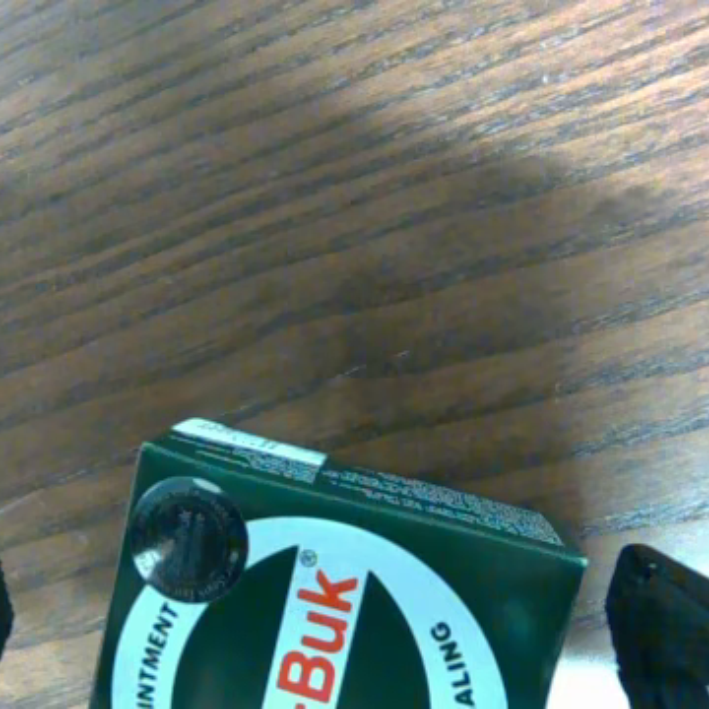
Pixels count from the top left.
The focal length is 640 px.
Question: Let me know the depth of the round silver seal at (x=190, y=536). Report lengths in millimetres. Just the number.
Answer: 88

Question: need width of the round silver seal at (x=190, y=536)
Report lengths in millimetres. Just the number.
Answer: 18

